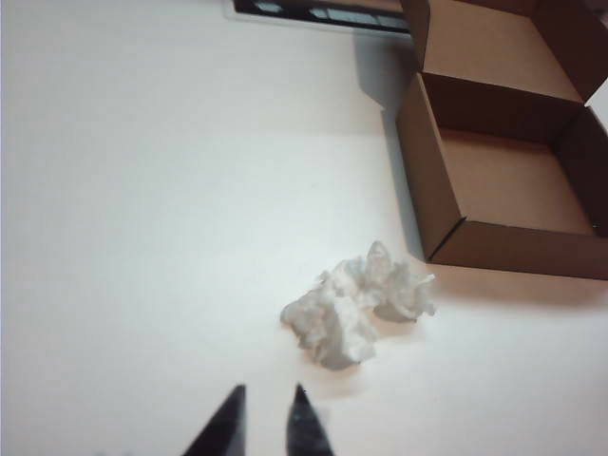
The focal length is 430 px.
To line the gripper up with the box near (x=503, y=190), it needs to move 203 mm to the right.
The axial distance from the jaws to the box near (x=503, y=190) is 347 mm.
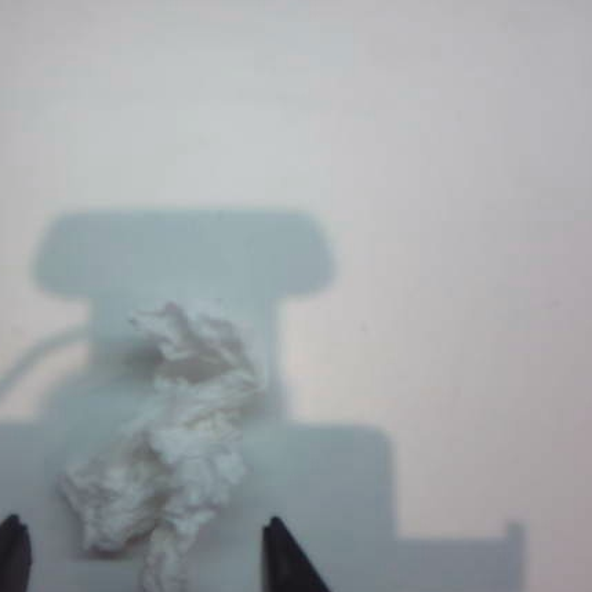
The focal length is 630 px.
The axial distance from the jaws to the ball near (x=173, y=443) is 62 mm.
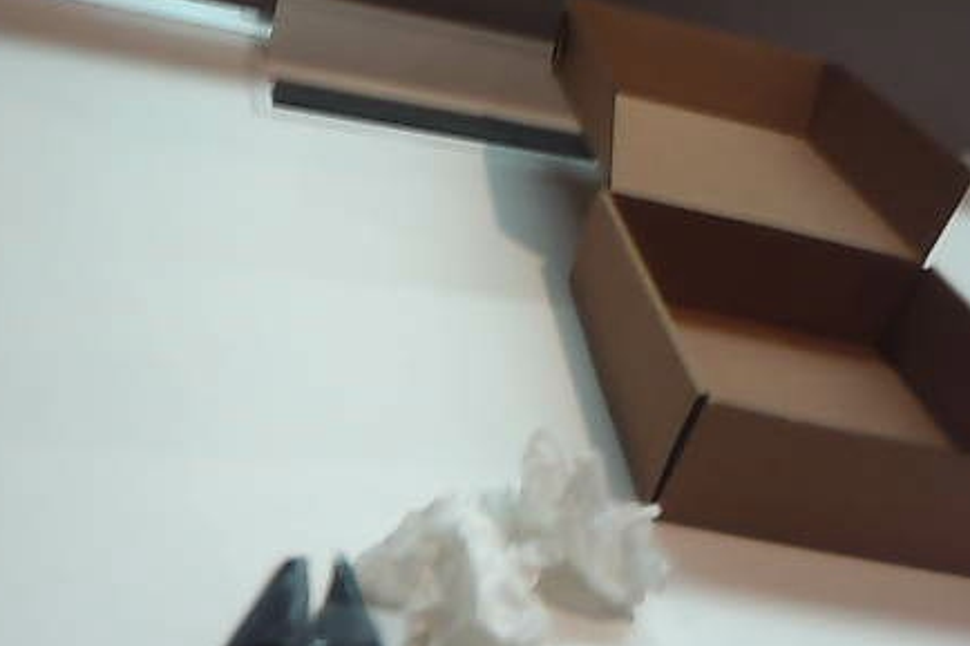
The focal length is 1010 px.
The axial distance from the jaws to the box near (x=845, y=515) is 243 mm.
